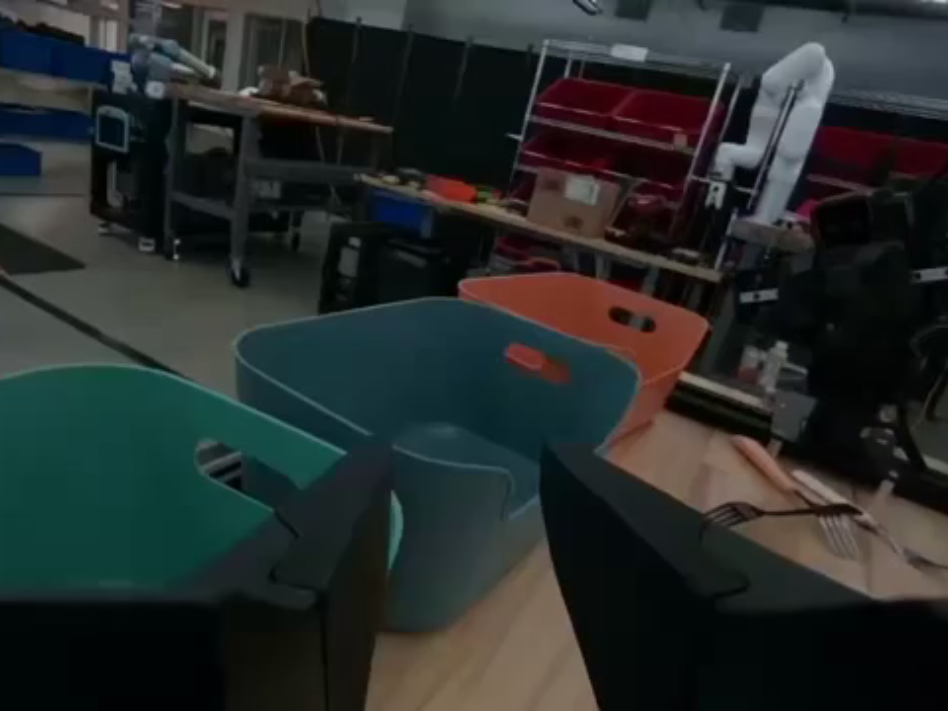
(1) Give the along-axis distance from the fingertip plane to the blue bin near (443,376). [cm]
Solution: 42.4
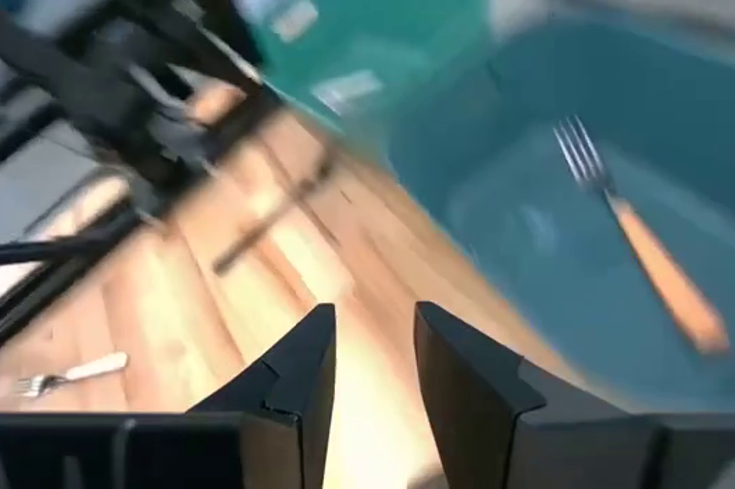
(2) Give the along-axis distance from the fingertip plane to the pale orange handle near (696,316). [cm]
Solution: 16.2
